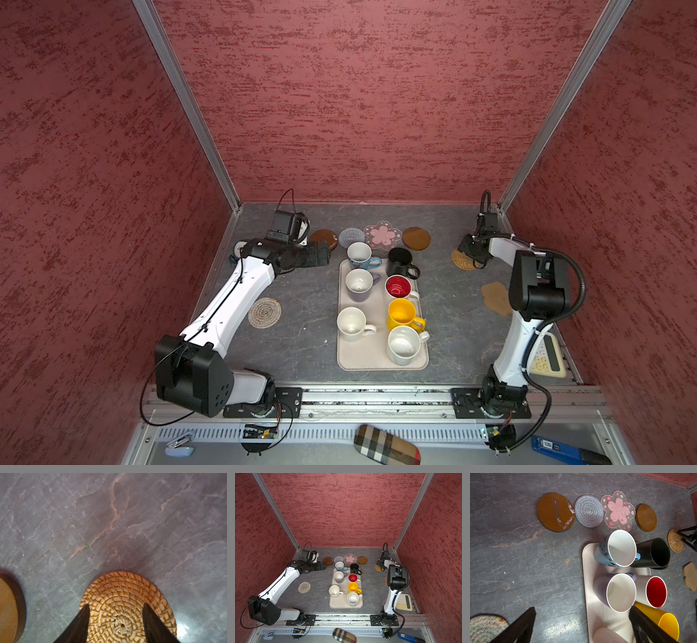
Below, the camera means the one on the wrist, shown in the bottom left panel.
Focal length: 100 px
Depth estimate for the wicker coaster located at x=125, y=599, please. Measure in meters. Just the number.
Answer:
0.104
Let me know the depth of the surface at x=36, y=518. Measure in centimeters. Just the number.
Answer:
14.0
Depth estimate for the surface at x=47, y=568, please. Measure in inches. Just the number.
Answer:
5.4
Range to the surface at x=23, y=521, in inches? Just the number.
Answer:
5.7
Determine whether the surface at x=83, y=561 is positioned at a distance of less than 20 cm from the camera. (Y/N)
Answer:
Y.
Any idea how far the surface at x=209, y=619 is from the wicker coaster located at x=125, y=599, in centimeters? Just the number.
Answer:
8.2
